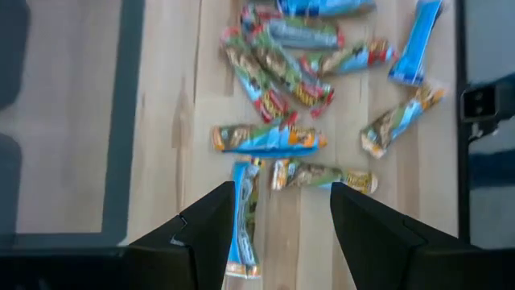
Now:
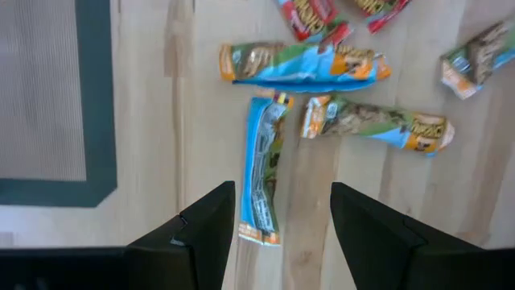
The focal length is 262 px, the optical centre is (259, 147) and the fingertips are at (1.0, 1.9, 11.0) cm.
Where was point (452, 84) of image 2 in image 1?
[369, 149]
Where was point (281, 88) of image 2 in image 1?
[255, 154]
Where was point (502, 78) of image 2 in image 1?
[400, 145]
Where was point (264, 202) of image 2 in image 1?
[247, 240]
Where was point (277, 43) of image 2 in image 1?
[251, 125]
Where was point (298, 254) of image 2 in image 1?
[275, 287]
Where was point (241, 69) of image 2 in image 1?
[228, 142]
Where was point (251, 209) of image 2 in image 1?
[237, 246]
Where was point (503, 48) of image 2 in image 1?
[393, 125]
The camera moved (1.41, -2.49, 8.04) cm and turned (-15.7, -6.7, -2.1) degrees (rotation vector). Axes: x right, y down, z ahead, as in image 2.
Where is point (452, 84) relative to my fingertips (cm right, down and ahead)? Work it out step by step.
Same point in image 1: (369, 149)
Lens distortion: small
With the camera's turn undone = (369, 149) rotated by (15.7, 6.7, 2.1) degrees = (413, 78)
Disparity in x = 413 - 452 = -39 px
Pixels from centre = 413 - 259 = 154 px
Depth = (focal length * move right - pixels from centre * move ahead) / disparity = (262 * 1.41 - 154 * 8.04) / (-39) = (369.42 - 1238.16) / (-39) = -868.74 / (-39) = 22.3 cm
Right of the camera ≈ 16.7 cm
Down from the camera ≈ -5.5 cm
Offset = (right, down, depth) - fingertips = (16.7, -5.5, 22.3) - (1.0, 1.9, 11.0) = (15.7, -7.4, 11.3) cm
Between the fingers? no
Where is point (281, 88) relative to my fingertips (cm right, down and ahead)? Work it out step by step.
Same point in image 1: (255, 154)
Lens distortion: small
With the camera's turn undone = (255, 154) rotated by (15.7, 6.7, 2.1) degrees = (287, 81)
Disparity in y = 81 - 88 = -7 px, too small to triangulate
Depth ≈ 20.5 cm
Right of the camera = (x - centre x) * depth / focal length = (281 - 259) * 20.5 / 262 = 1.7 cm
Down from the camera = (y - centre y) * depth / focal length = (88 - 147) * 20.5 / 262 = -4.6 cm
Offset = (right, down, depth) - fingertips = (1.7, -4.6, 20.5) - (1.0, 1.9, 11.0) = (0.7, -6.5, 9.5) cm
Between the fingers? no
